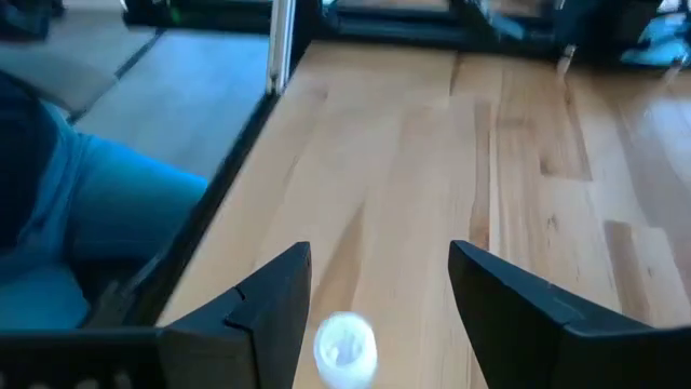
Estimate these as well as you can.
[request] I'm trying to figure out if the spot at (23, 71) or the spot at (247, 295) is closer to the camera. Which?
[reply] Pretty sure it's the spot at (247, 295).
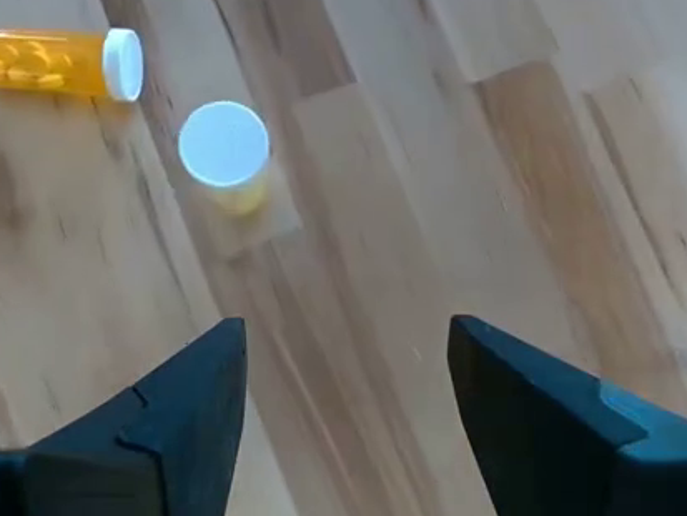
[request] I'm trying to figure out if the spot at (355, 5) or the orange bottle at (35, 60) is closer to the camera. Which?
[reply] Pretty sure it's the orange bottle at (35, 60).
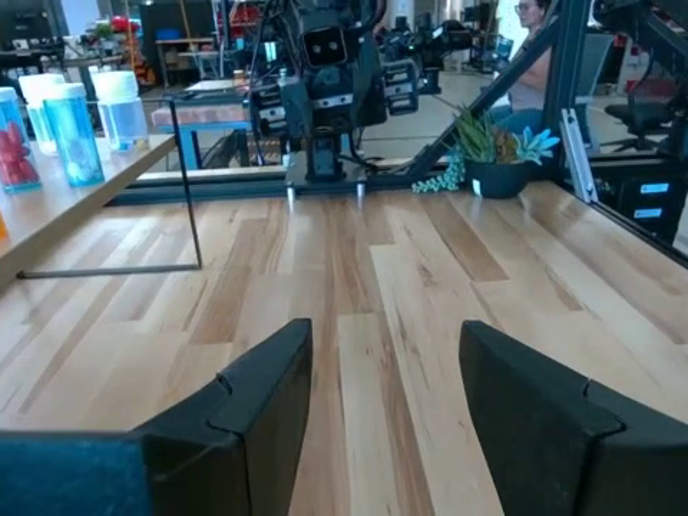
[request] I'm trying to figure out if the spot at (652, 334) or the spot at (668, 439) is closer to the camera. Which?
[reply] Pretty sure it's the spot at (668, 439).
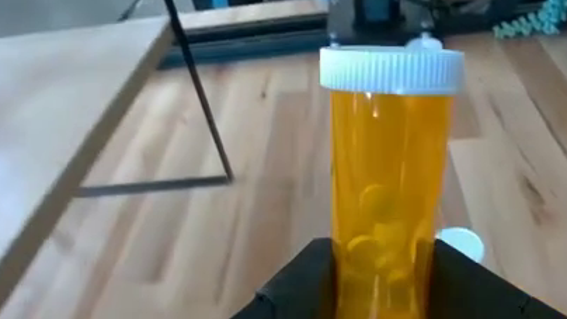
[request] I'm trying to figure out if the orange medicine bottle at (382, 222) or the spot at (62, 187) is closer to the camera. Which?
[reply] Pretty sure it's the orange medicine bottle at (382, 222).
